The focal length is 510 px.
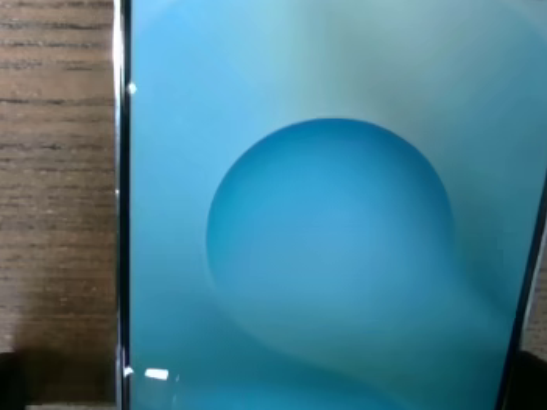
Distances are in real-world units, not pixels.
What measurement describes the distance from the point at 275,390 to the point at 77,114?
61 mm

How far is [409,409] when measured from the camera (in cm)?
9.3

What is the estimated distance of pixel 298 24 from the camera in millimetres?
77

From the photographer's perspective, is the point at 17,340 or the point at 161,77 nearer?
the point at 161,77

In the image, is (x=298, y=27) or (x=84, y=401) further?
(x=84, y=401)

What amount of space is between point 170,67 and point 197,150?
0.044ft

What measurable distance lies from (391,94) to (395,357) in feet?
0.15

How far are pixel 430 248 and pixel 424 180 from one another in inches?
0.47

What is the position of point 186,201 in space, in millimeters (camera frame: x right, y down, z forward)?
(-14, -1, 83)

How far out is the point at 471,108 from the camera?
80mm

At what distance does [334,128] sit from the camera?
0.08 m

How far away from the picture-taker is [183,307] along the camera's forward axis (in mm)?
88

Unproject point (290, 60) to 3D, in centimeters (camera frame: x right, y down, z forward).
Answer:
(0.3, -2.2, 7.8)

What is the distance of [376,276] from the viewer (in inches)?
3.41

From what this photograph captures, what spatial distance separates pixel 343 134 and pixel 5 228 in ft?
0.21

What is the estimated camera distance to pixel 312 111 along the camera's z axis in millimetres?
80

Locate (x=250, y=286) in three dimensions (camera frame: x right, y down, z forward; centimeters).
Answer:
(-0.4, 1.4, 8.7)

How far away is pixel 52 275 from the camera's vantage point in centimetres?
9.6

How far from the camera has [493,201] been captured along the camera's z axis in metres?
0.08

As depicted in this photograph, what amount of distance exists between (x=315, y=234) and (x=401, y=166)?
0.059 ft
